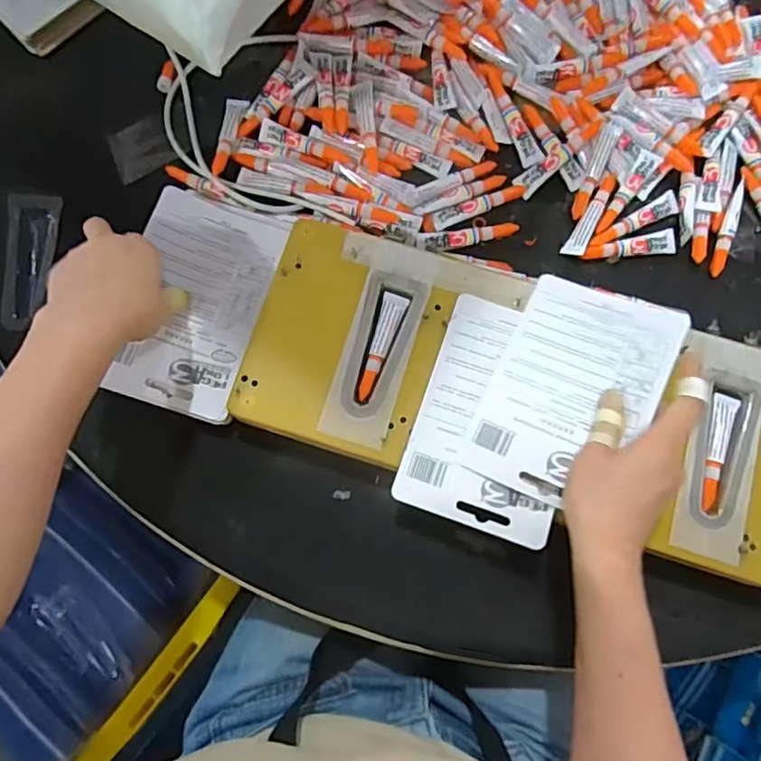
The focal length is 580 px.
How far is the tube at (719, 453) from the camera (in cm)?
42.8
